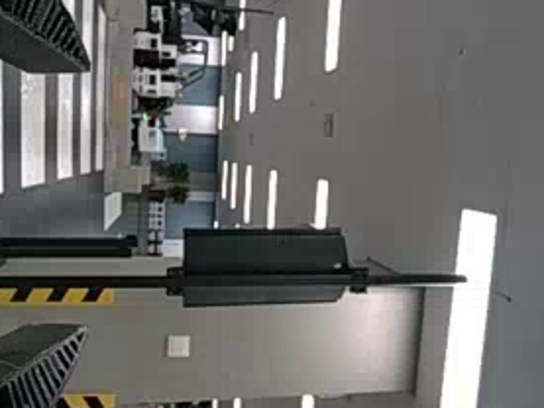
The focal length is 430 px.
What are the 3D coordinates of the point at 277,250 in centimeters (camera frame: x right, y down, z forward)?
(2.2, 19.3, 178.5)

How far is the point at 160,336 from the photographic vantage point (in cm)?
232.5

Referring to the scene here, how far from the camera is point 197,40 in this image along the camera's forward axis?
961.9 cm

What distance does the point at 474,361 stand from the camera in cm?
224.8

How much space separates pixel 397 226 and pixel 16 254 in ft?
7.831

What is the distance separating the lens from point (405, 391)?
276.1cm

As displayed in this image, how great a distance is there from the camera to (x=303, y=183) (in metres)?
5.151

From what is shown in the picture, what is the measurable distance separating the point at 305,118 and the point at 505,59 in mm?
3097

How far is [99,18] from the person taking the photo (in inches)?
206.45

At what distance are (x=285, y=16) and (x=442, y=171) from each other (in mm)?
4332

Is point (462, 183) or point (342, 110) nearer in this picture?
point (462, 183)

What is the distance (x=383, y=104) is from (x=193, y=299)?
2240mm

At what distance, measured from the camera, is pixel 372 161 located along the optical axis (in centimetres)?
343.1

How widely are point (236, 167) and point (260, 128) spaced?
2.151 meters

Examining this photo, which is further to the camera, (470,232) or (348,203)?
(348,203)

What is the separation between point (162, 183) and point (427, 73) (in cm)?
866.1

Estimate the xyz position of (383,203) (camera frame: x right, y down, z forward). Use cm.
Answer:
(83.1, -0.8, 323.3)

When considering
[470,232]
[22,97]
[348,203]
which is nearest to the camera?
[470,232]

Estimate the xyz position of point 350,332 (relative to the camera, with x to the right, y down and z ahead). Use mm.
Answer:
(468, 775, 2597)

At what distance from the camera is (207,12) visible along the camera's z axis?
724.9 centimetres

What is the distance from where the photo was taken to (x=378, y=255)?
3.312m

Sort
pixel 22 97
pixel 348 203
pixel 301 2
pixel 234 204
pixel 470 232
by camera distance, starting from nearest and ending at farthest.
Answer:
pixel 470 232 < pixel 22 97 < pixel 348 203 < pixel 301 2 < pixel 234 204
